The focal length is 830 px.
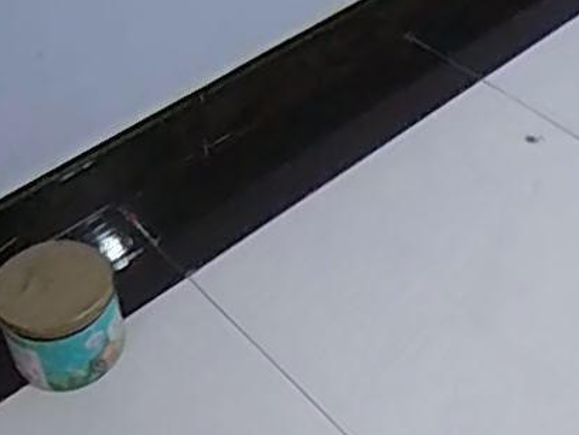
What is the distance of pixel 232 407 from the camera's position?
3.088ft

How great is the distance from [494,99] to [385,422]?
1.944 ft

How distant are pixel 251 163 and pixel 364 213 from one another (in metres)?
0.184

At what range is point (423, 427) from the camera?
0.943 meters

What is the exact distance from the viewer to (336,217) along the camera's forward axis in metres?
1.131

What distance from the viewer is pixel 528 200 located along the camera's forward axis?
1180 millimetres

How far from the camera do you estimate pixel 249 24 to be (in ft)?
3.649

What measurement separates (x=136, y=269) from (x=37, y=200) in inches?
8.51

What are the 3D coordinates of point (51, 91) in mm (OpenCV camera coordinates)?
(-268, -142, 909)

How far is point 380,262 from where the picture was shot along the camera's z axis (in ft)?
3.579

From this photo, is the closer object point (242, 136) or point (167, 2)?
point (167, 2)

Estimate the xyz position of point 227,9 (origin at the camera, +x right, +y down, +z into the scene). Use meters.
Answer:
(-0.082, -0.273, 1.070)

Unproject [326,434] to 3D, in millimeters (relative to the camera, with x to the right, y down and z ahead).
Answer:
(39, 237, 923)

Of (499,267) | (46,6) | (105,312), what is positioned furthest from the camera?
(499,267)

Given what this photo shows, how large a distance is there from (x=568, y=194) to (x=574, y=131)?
149mm

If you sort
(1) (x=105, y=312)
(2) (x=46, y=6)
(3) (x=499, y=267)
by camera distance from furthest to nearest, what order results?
(3) (x=499, y=267)
(1) (x=105, y=312)
(2) (x=46, y=6)

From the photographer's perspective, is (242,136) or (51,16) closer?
(51,16)

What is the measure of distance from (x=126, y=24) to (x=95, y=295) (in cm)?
31.5

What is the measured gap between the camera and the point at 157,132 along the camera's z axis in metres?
1.083

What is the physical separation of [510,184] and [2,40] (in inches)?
28.74

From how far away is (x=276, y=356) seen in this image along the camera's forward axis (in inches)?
38.62

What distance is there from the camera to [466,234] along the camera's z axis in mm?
1138

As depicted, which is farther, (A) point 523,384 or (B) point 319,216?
(B) point 319,216
